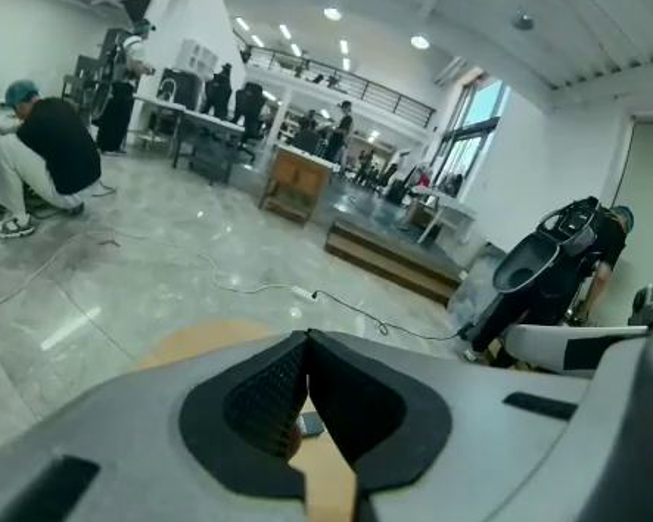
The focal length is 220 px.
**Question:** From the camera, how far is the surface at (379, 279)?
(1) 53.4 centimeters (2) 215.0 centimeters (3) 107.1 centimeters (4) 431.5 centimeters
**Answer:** (2) 215.0 centimeters

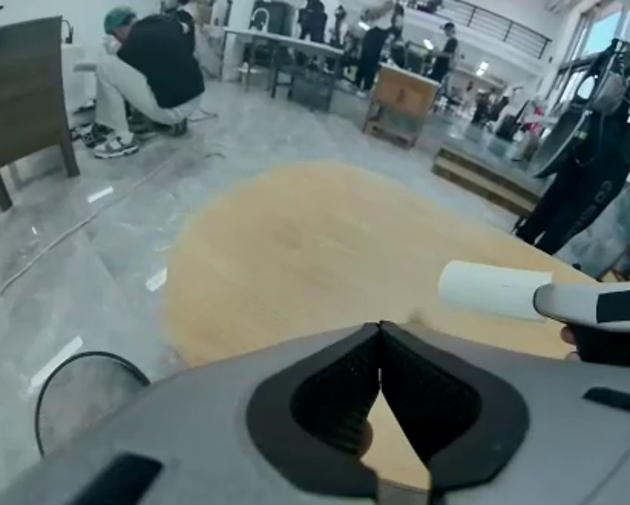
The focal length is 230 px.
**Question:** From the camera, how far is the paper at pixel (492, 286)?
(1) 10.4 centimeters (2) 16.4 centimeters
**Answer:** (2) 16.4 centimeters

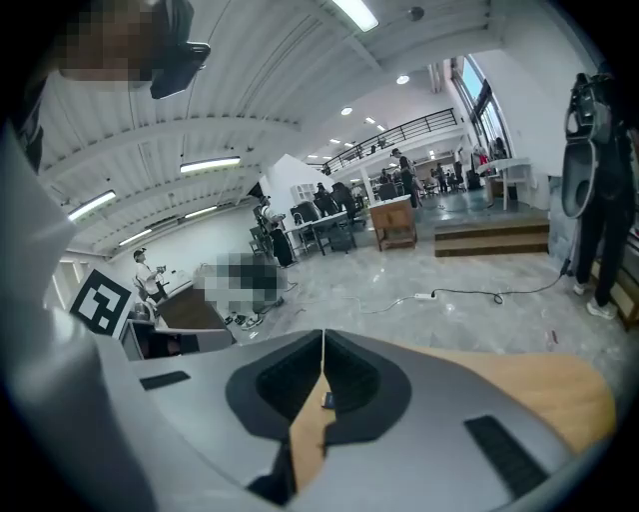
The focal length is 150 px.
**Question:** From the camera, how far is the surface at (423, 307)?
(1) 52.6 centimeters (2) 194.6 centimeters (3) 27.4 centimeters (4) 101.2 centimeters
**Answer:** (4) 101.2 centimeters

